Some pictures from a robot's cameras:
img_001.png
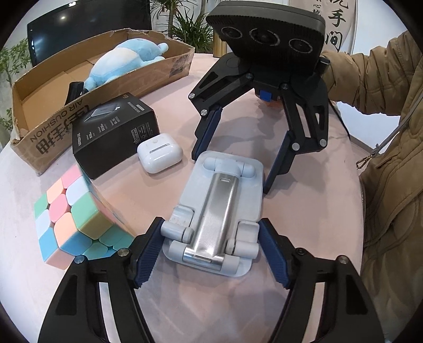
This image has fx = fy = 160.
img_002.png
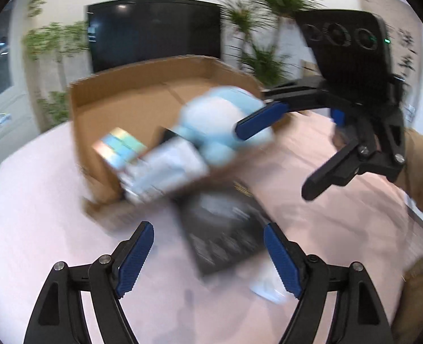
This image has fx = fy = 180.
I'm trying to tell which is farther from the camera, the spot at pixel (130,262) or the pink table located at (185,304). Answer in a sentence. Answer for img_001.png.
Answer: The pink table located at (185,304) is the more distant one.
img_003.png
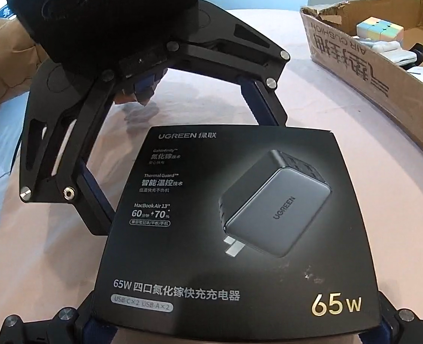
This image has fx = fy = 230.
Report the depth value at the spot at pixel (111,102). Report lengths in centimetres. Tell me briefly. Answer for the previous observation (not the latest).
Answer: 31.6 cm.
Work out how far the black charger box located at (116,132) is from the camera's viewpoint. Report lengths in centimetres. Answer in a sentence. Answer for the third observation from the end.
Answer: Its depth is about 15.5 cm.
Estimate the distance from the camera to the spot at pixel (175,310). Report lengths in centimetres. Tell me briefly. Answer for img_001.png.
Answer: Roughly 9.5 cm.
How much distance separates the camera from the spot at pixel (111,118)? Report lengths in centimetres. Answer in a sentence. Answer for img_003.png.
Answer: I'd estimate 24.3 cm.
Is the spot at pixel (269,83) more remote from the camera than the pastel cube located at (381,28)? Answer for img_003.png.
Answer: Nope.
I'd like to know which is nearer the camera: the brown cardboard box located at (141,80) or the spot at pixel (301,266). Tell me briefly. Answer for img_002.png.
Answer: The spot at pixel (301,266), by the look of it.
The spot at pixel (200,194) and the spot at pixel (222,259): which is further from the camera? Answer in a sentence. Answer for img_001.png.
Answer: The spot at pixel (200,194) is farther.
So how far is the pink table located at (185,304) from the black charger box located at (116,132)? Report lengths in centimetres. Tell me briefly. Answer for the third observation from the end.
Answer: Around 18.1 cm.
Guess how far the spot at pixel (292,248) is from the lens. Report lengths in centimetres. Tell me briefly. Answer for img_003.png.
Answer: 8.1 cm or so.
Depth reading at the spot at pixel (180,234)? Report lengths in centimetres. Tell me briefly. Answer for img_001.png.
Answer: 10.5 cm.
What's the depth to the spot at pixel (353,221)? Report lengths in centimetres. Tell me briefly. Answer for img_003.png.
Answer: 8.7 cm.
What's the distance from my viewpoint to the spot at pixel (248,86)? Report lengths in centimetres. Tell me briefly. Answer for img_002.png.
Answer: Around 36.0 cm.
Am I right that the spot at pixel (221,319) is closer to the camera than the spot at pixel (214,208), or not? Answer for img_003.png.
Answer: Yep.
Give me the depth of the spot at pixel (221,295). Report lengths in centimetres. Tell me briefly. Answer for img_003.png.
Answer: Estimated at 7.0 cm.
